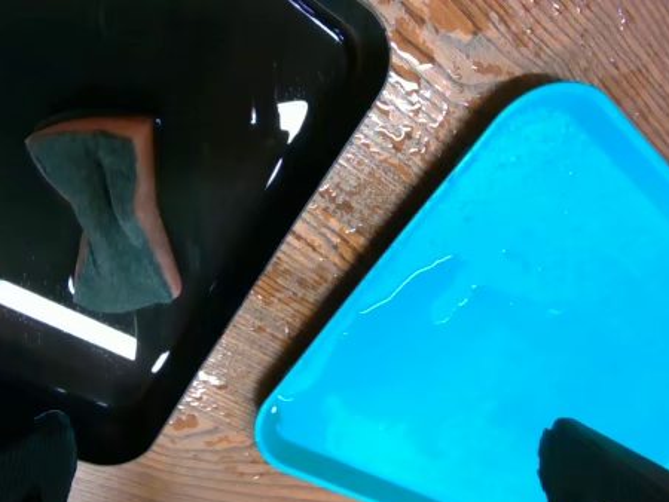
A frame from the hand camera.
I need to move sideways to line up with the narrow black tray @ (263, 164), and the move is 2.4 centimeters left.
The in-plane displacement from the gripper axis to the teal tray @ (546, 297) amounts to 16.0 centimeters right and 8.9 centimeters down.
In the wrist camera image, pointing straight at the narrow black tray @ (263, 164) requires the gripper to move up.
